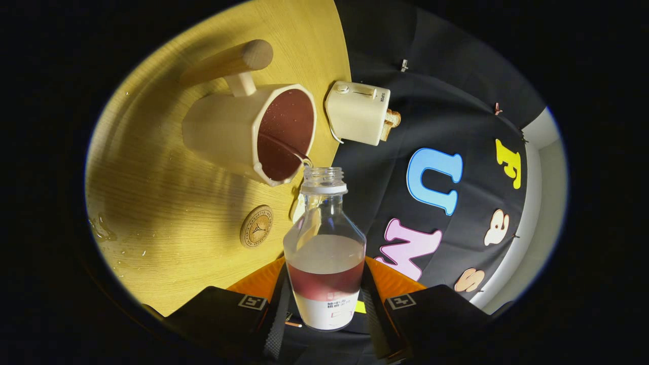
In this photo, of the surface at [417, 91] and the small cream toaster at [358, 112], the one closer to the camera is the small cream toaster at [358, 112].
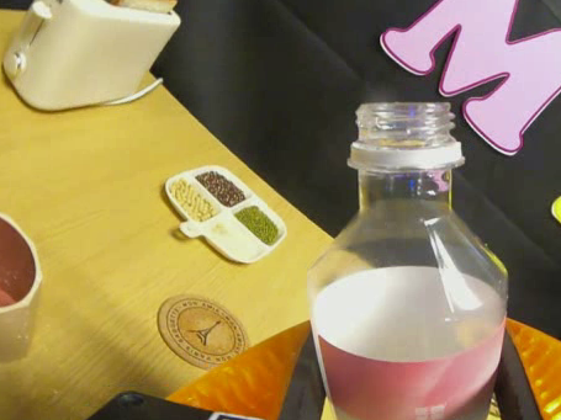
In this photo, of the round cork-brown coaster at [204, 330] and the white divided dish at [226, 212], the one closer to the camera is the round cork-brown coaster.
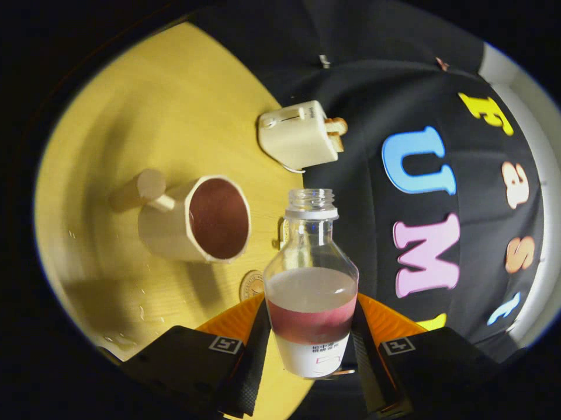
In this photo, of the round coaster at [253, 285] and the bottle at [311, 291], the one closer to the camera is the bottle.
